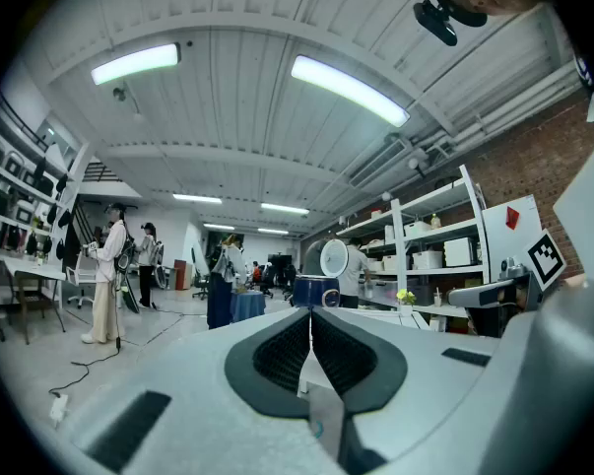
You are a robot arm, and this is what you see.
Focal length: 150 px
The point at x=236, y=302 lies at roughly 1.8 metres from the camera.
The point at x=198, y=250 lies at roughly 1.5 metres from the camera.
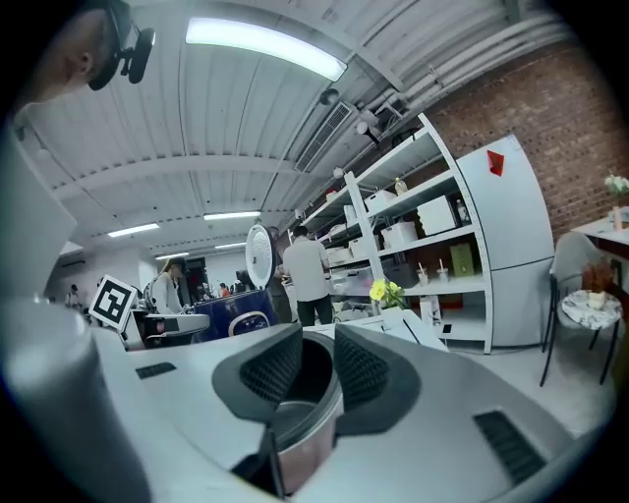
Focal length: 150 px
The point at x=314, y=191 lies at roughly 3.1 metres from the camera.
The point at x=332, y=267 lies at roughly 2.2 metres from the camera.
